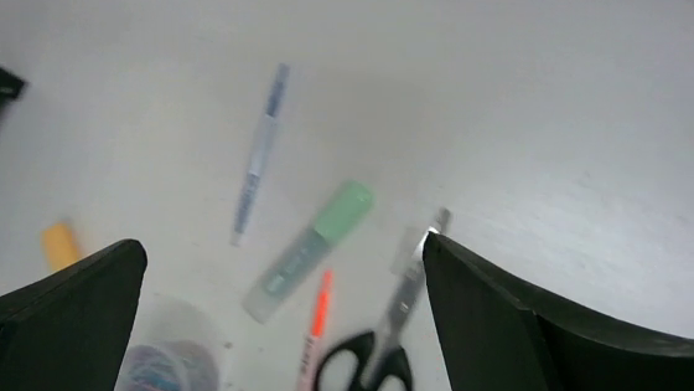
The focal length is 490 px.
<question>In which horizontal direction in the image should the gripper be moved to line up with the thin orange pen at <310, 358>?</question>
<answer>right</answer>
<question>What lateral direction should the gripper take to approach the blue pen at <265, 132>?</question>
<answer>left</answer>
<question>For reaching the thin orange pen at <310, 358>, does the blue pen at <265, 132> go up or down in the picture?</question>
<answer>down</answer>
<question>Which direction should the gripper move sideways to give the green highlighter at <345, 211> a wide berth?</question>
<answer>left</answer>
<question>in the photo, does the green highlighter at <345, 211> have to go down or up to get to the thin orange pen at <310, 358>?</question>
<answer>down</answer>
